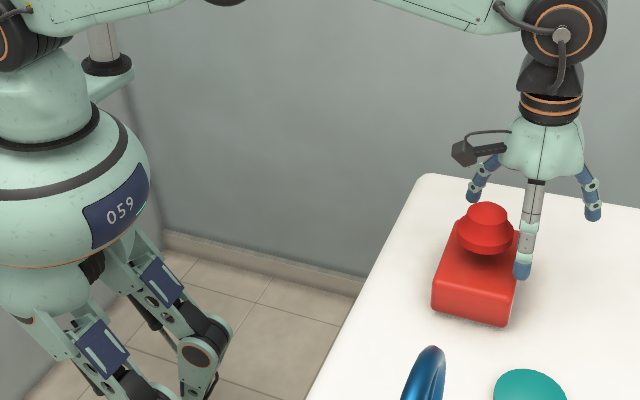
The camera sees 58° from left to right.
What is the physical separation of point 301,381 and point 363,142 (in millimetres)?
692

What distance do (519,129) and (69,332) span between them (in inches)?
33.20

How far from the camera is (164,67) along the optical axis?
66.06 inches

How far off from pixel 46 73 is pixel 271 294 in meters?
1.218

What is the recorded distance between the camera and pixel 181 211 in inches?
79.51

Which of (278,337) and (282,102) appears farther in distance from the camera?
(278,337)

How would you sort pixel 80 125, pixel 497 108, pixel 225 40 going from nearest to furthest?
1. pixel 80 125
2. pixel 497 108
3. pixel 225 40

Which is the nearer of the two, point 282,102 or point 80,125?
point 80,125

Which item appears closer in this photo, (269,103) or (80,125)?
(80,125)

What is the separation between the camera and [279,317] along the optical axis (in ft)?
6.019

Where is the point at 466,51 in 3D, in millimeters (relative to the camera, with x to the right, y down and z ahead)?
(328, -333, 1298)

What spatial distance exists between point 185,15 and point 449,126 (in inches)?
29.74

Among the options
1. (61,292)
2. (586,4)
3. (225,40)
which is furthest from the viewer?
(225,40)

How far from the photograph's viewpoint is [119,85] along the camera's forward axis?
106.8 centimetres

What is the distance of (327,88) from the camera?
1.498 meters

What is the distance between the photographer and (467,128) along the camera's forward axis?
4.607ft

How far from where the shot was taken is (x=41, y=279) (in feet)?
3.238

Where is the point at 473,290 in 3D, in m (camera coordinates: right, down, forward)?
(0.171, 0.101, 0.645)

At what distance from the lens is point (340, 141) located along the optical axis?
1.577 m

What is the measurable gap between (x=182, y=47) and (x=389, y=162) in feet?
2.154

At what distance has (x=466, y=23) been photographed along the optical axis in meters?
0.555

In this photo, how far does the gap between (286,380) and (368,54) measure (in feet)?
3.018

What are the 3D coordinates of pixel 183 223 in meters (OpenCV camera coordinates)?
(-0.484, 0.083, 2.053)
